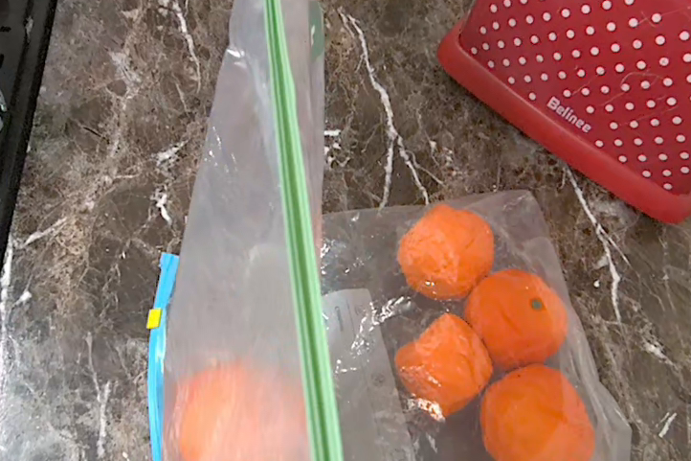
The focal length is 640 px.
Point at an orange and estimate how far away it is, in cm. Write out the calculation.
Location: (532, 414)
Opposite edges: (485, 447), (583, 404)
Size in the image = sqrt((583 - 485)^2 + (447 - 404)^2) = 107 px
Actual size: about 7.1 cm
Depth = focal length * actual size / size in the image = 640 * 7.1 / 107 = 42.5 cm
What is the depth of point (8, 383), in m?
0.431
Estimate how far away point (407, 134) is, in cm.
60.2
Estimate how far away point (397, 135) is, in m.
0.600
